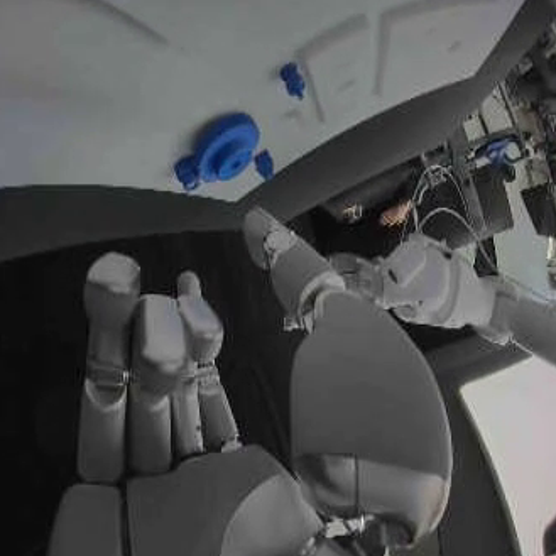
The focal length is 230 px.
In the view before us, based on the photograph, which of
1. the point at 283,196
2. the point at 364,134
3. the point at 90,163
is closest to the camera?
the point at 90,163

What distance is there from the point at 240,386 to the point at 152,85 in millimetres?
832

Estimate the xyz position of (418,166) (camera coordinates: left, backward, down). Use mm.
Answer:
(-799, -1142, -518)

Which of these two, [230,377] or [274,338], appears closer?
[230,377]

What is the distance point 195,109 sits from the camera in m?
0.139

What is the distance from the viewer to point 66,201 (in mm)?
138

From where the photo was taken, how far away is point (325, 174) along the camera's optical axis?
46.8 centimetres

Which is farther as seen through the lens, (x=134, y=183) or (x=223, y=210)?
(x=223, y=210)

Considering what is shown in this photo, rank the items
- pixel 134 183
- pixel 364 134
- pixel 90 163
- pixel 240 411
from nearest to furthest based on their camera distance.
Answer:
1. pixel 90 163
2. pixel 134 183
3. pixel 364 134
4. pixel 240 411

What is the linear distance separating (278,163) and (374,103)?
0.133 metres

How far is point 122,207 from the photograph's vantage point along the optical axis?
20.7cm

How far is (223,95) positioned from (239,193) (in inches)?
7.44

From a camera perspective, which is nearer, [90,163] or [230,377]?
[90,163]

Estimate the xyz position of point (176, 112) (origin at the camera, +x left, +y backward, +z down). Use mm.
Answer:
(64, -132, -92)

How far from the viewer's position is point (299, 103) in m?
0.190

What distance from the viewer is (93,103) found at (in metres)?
0.085

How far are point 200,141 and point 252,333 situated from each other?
87.6 cm

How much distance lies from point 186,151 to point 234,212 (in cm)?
26.0

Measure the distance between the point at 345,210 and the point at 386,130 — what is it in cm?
138.1

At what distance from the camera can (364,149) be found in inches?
15.85

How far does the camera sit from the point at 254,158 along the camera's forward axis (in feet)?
0.808

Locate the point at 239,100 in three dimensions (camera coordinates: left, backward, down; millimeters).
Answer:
(25, -154, -108)

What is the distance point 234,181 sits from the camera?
281 mm
